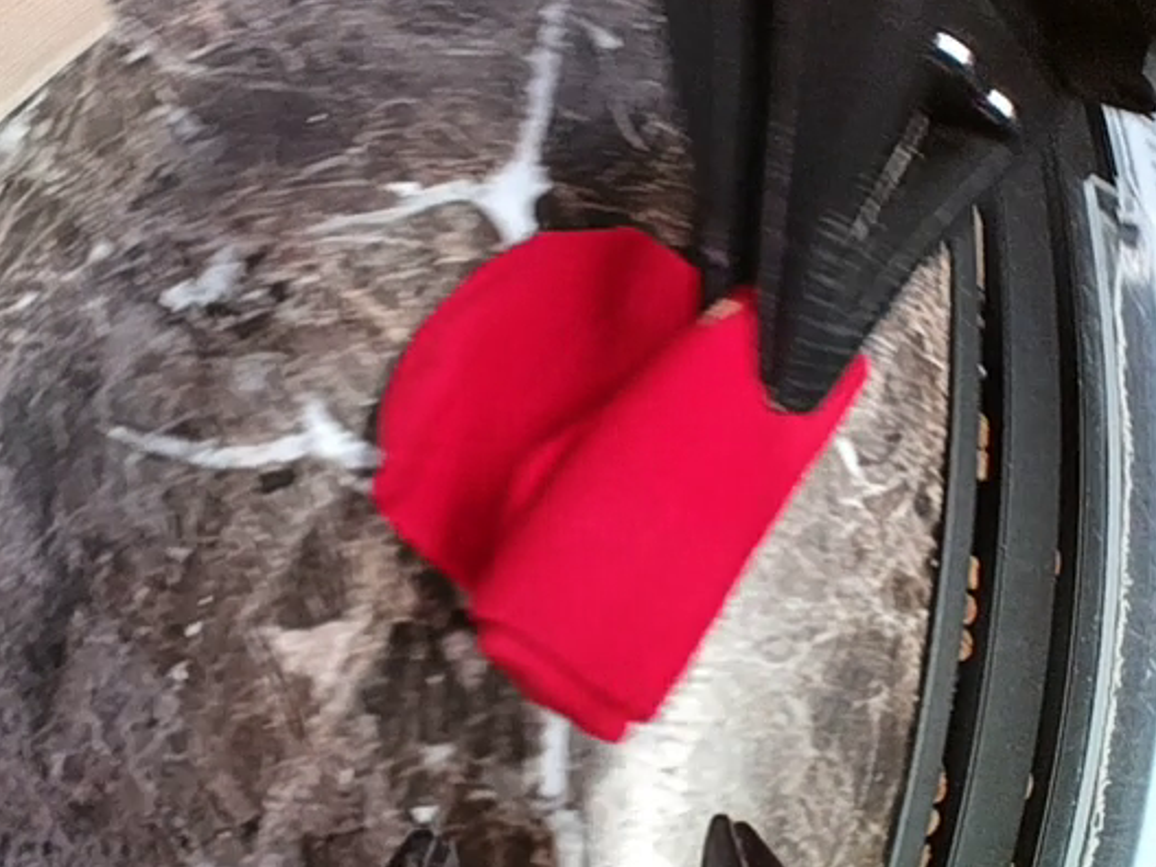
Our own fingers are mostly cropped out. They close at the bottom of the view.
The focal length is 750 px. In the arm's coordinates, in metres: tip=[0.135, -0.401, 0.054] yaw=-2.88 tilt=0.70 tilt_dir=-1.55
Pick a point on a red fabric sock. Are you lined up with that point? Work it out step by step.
Red fabric sock: at (590, 454)
Spot straight below the gripper: (533, 798)
Offset right in the image ≈ 0.004 m
Offset up in the image ≈ 0.056 m
Image right, in the arm's axes = (cos(yaw), sin(yaw)) = (cos(-2.88), sin(-2.88)) = (-0.966, -0.259)
Image up, in the arm's axes = (-sin(yaw), cos(yaw)) = (0.259, -0.966)
Move = offset right · image right + offset up · image up = 0.004 · (-0.966, -0.259) + 0.056 · (0.259, -0.966) = (0.011, -0.055) m
New position = tip + move = (0.135, -0.401) + (0.011, -0.055) = (0.146, -0.456) m
Length of the move = √(0.011² + (-0.055)²) = 0.056 m
Lined up (within 0.02 m)? 0.056 ≥ 0.02, so no
